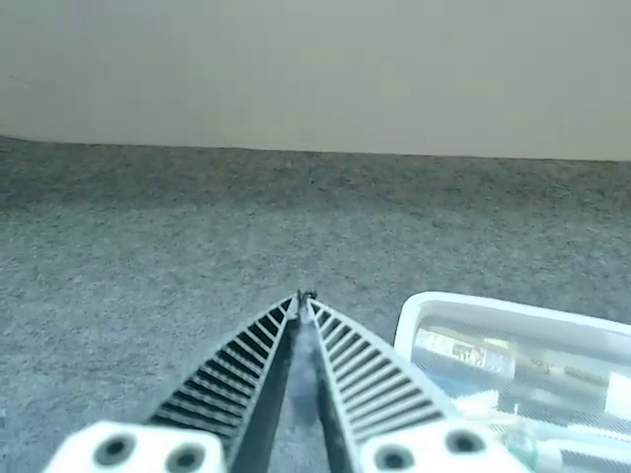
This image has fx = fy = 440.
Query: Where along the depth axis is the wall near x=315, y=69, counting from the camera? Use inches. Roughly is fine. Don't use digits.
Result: eighteen inches
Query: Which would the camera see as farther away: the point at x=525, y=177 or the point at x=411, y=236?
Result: the point at x=525, y=177
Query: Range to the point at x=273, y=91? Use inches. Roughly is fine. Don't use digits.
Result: eighteen inches
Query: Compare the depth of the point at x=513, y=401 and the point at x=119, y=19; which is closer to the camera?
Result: the point at x=513, y=401
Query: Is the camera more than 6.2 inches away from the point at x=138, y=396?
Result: yep
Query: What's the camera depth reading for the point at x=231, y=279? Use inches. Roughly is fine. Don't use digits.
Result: fourteen inches
